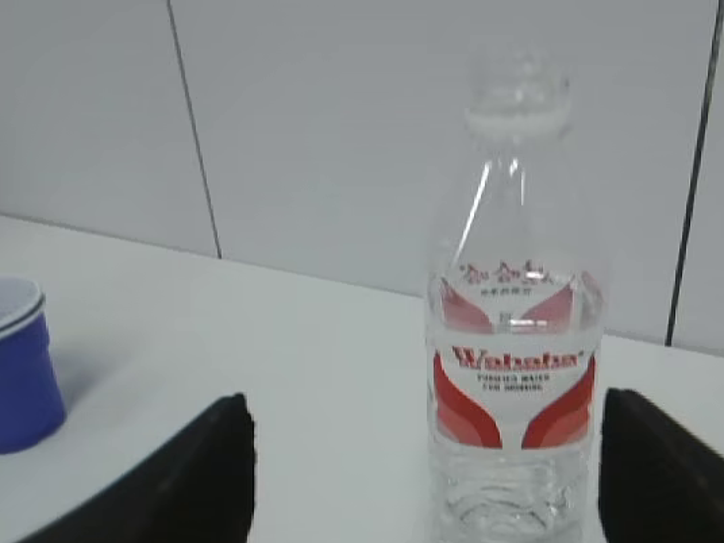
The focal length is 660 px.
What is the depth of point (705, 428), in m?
0.382
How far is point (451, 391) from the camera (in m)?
0.219
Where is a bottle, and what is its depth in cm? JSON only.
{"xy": [515, 446], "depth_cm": 22.0}
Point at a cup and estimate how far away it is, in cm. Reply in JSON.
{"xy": [16, 378], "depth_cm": 37.6}
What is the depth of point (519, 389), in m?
0.209
